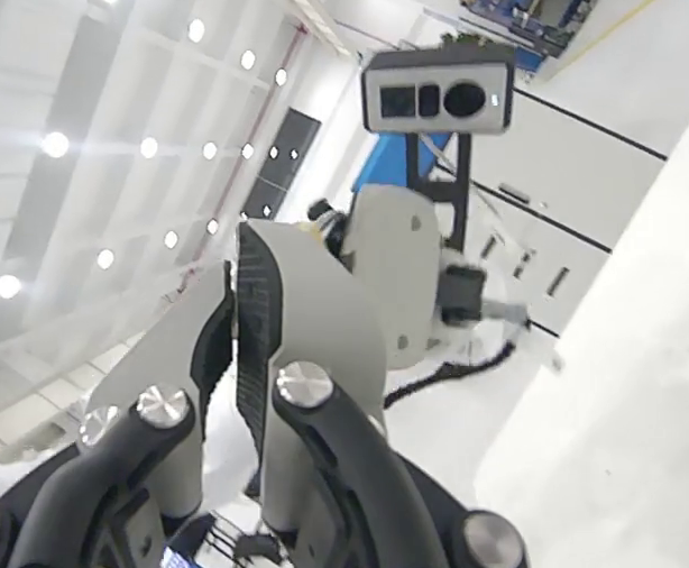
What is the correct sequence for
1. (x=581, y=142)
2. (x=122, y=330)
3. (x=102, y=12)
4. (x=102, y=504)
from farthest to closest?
(x=122, y=330) > (x=102, y=12) > (x=581, y=142) > (x=102, y=504)

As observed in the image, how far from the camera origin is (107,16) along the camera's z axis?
3890 mm

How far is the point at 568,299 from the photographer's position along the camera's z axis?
87.17 inches

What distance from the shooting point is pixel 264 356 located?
10.2cm

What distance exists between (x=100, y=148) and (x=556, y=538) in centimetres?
488.8

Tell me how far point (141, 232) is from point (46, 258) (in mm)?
1550

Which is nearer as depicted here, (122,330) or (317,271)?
(317,271)

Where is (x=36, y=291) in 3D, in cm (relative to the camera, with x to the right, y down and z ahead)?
(-290.5, 9.1, 464.1)

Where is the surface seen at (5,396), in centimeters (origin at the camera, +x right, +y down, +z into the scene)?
(-340.3, 119.5, 485.7)

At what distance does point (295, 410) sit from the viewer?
0.279ft

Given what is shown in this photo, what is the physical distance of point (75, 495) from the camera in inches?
2.61

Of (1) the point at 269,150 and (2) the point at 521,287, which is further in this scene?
(1) the point at 269,150

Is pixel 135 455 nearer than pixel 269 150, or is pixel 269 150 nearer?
pixel 135 455

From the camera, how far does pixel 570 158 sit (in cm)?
213.5

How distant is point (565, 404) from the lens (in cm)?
56.5

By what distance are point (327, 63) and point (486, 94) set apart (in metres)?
7.271

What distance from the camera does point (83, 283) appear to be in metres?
5.319

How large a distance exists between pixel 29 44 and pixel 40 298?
2507mm

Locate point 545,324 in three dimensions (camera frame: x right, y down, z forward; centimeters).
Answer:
(72.7, 15.1, 223.5)

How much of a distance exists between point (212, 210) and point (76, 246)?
2.305 m

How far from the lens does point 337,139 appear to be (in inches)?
271.52

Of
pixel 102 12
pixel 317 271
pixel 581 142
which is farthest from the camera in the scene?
pixel 102 12

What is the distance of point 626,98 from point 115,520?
4.344 metres
